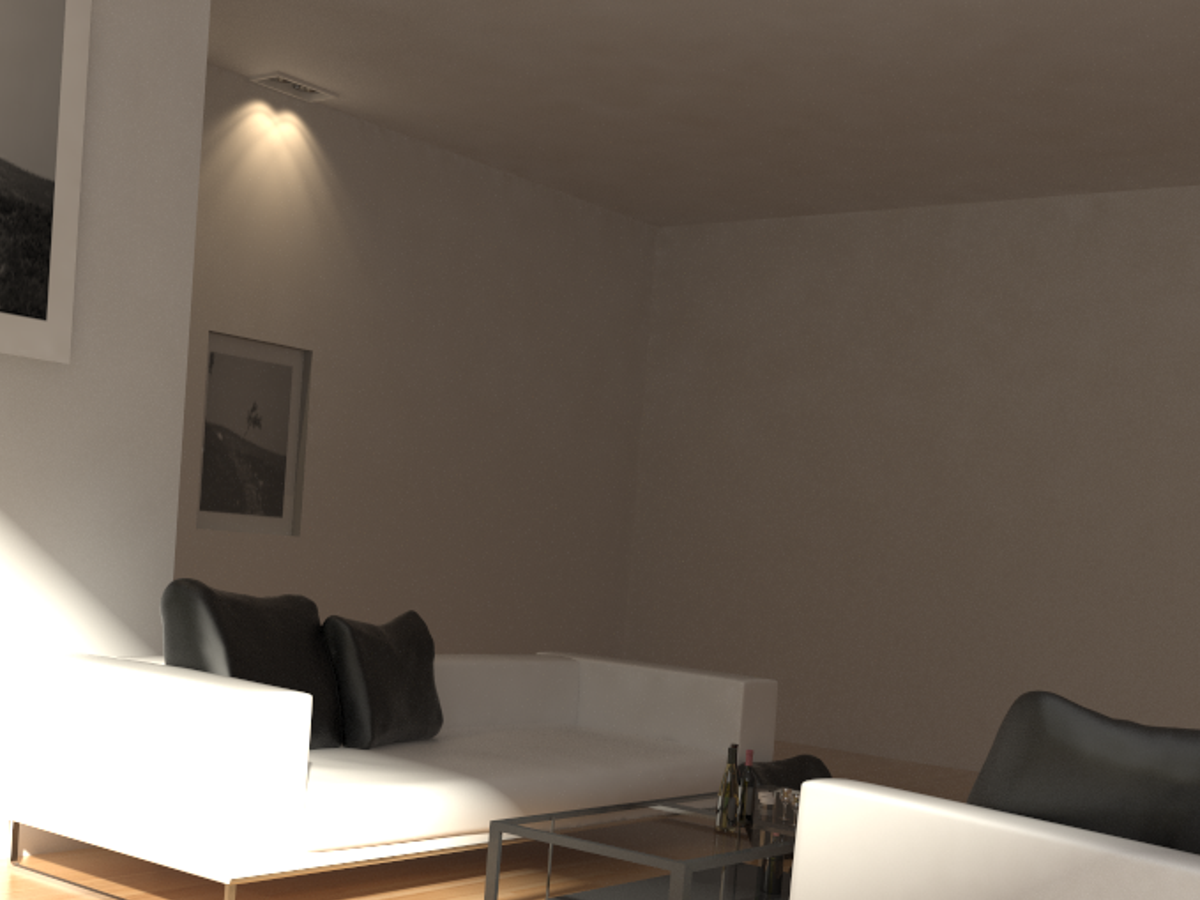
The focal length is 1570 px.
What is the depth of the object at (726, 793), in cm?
482.3
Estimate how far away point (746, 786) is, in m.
4.888
